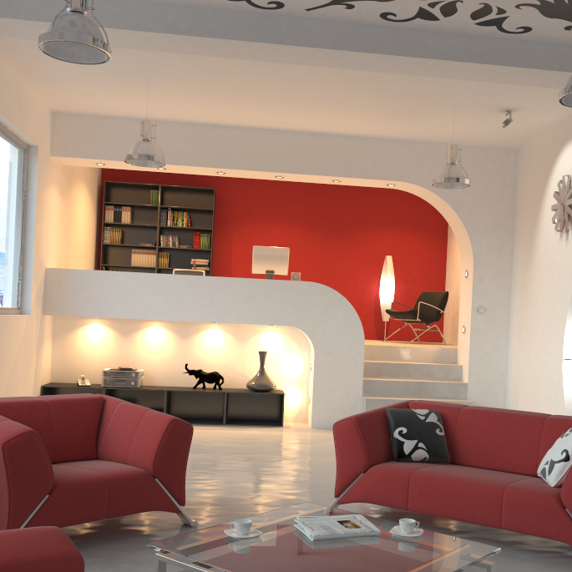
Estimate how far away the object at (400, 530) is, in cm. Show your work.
Edge pixels: (389, 532), (423, 532)
Physical size ~ 16.5 cm
Size in the image = 423 - 389 = 34 px
Focal length ~ 740 px
Distance = focal length * physical size / size in the image = 740 * 16.5 / 34 = 359.1 cm
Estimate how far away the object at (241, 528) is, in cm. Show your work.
Edge pixels: (228, 536), (261, 532)
Physical size ~ 15.4 cm
Size in the image = sqrt((261 - 228)**2 + (536 - 532)**2) = 33 px
Distance = focal length * physical size / size in the image = 740 * 15.4 / 33 = 345.3 cm
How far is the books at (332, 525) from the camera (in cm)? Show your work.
Edge pixels: (296, 529), (375, 526)
Physical size ~ 38.1 cm
Size in the image = sqrt((375 - 296)**2 + (529 - 526)**2) = 79 px
Distance = focal length * physical size / size in the image = 740 * 38.1 / 79 = 356.9 cm
